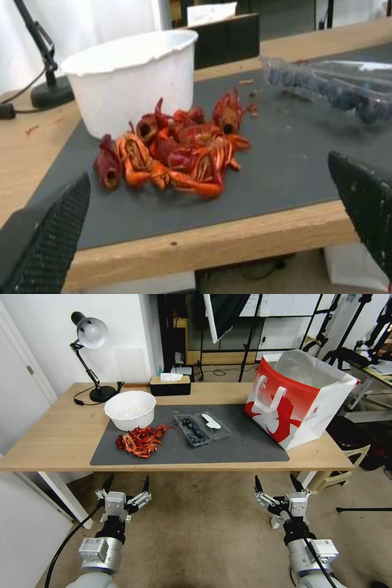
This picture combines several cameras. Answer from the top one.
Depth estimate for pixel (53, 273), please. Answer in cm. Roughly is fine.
about 9 cm
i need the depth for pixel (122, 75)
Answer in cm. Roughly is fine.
about 39 cm
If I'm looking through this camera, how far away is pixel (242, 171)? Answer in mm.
about 329 mm
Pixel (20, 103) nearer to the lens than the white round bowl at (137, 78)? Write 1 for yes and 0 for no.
0
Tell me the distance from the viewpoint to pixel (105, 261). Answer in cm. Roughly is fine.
about 25 cm
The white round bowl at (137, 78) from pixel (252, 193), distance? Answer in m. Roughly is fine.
about 0.20 m
